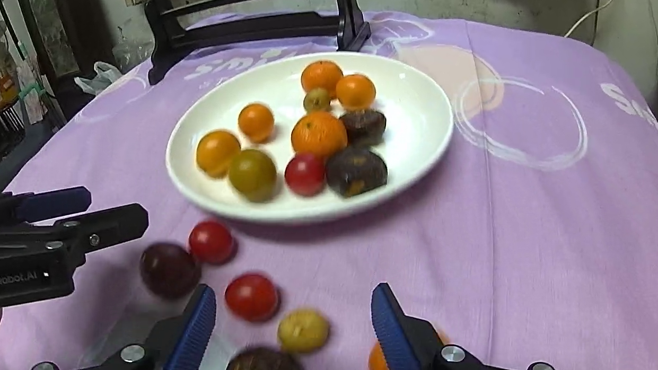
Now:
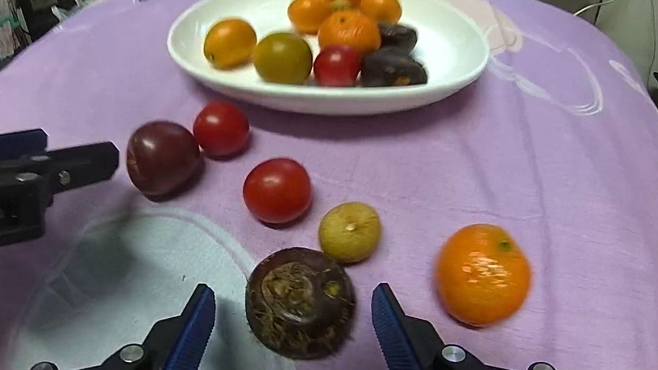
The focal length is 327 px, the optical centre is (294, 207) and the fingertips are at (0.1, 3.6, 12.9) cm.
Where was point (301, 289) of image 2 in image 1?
out of view
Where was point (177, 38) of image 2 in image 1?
[174, 151]
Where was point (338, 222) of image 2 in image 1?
[288, 327]
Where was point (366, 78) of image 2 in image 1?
[329, 183]
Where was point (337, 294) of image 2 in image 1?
out of view
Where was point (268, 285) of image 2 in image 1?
out of view
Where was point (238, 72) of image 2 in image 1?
[227, 181]
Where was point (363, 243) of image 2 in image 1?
[308, 342]
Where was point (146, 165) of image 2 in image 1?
[153, 277]
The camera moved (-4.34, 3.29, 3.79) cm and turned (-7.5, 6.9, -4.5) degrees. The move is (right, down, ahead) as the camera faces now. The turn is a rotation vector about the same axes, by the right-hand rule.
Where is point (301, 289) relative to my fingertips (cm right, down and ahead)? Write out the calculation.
In image 1: out of view, so can't triangulate
Depth ≈ 11.2 cm
Right of the camera = (x - centre x) × depth / focal length = (301 - 294) × 11.2 / 327 = 0.2 cm
Down from the camera = (y - centre y) × depth / focal length = (289 - 207) × 11.2 / 327 = 2.8 cm
From the fingertips = (right, down, depth) - fingertips = (0.2, 2.8, 11.2) - (0.1, 3.6, 12.9) = (0.1, -0.8, -1.7) cm
Between the fingers? maybe
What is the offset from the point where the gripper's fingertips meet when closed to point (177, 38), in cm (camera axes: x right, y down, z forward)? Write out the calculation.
In image 1: (174, 151)
Lens distortion: too large to triangulate
Depth ≈ 21.7 cm
Right of the camera ≈ -9.0 cm
Down from the camera ≈ -13.1 cm
From the fingertips = (right, down, depth) - fingertips = (-9.0, -13.1, 21.7) - (0.1, 3.6, 12.9) = (-9.1, -16.7, 8.8) cm
Between the fingers? no
